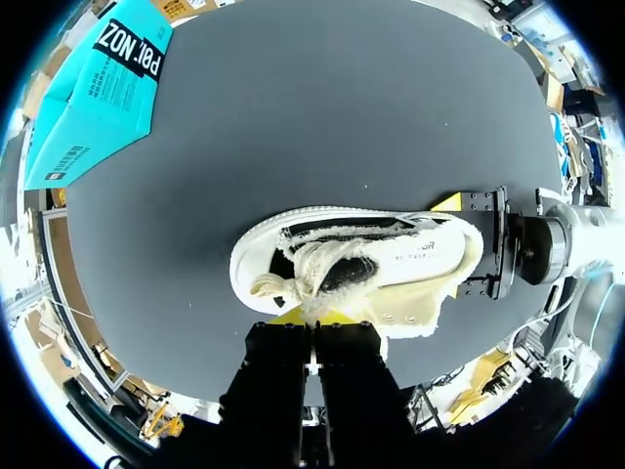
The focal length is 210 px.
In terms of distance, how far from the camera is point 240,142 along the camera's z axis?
7.73 inches

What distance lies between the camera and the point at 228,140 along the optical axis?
19.6cm

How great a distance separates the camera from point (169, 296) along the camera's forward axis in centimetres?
22.1

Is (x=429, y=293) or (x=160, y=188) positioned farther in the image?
(x=160, y=188)

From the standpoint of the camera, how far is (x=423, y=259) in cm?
19.1

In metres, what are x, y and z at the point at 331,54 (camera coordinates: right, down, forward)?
(0.020, -0.210, 0.181)

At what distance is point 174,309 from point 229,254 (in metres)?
0.133

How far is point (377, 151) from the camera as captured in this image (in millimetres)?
200

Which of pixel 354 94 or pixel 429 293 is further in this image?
pixel 354 94

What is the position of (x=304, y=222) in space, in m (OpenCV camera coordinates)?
(-0.009, -0.006, 0.172)

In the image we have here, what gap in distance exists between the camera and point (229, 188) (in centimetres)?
20.3

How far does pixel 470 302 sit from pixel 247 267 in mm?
312

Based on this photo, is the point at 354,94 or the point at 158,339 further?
the point at 158,339

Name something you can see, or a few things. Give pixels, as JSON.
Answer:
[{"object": "fluffy tongue", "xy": [315, 305]}]

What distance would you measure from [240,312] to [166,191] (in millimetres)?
174

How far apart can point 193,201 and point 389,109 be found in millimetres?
243

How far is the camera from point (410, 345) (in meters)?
0.240

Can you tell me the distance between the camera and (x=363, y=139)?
198mm
